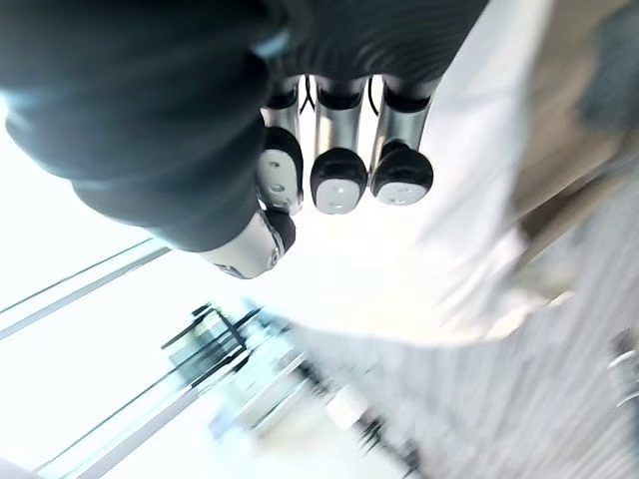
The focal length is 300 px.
please estimate depth for the surface at (x=499, y=69) 234 mm
please estimate depth for the surface at (x=156, y=231) 70 mm
please estimate depth for the surface at (x=473, y=97) 248 mm
please estimate depth for the surface at (x=56, y=157) 48 mm
please estimate depth for the surface at (x=331, y=43) 59 mm
